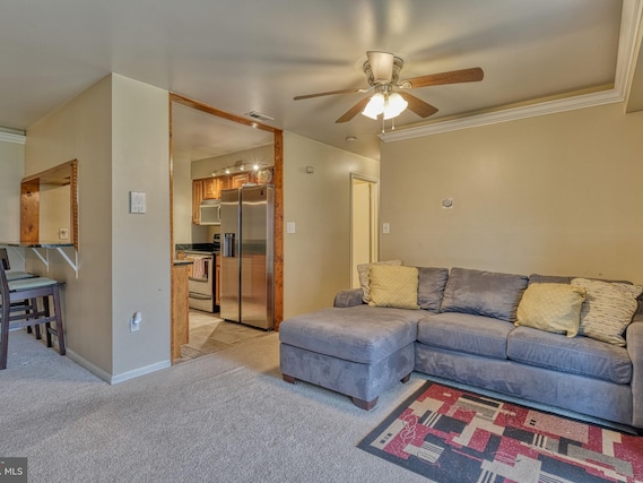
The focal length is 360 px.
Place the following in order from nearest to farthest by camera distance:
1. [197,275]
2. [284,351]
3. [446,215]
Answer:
[284,351]
[446,215]
[197,275]

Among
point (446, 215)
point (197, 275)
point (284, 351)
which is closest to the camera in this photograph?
point (284, 351)

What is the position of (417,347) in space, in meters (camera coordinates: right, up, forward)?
(0.78, -0.87, 2.98)

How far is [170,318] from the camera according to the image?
311 cm

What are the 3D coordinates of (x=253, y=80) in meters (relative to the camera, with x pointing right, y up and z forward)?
(-0.54, 1.28, 2.87)

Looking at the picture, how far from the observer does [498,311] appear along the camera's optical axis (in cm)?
300

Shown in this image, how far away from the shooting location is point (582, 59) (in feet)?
8.42

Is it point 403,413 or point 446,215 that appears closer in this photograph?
point 403,413

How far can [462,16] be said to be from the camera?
6.71 feet

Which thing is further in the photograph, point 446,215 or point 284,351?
point 446,215

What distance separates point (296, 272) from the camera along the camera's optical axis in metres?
4.48

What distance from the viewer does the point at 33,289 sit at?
3.14 metres

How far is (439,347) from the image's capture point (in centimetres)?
288

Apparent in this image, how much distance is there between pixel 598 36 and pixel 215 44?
2.38 meters

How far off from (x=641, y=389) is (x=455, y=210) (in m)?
2.11

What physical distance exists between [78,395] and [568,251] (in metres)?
4.10

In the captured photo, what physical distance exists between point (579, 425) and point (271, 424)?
1872mm

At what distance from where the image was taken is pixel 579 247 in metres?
3.19

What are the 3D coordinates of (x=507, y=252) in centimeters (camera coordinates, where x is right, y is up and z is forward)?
(179, -11, 353)

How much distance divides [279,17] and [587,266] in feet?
10.2

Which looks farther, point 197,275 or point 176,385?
point 197,275

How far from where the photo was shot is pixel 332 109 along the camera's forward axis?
11.5ft

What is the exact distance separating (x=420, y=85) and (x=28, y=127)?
175 inches
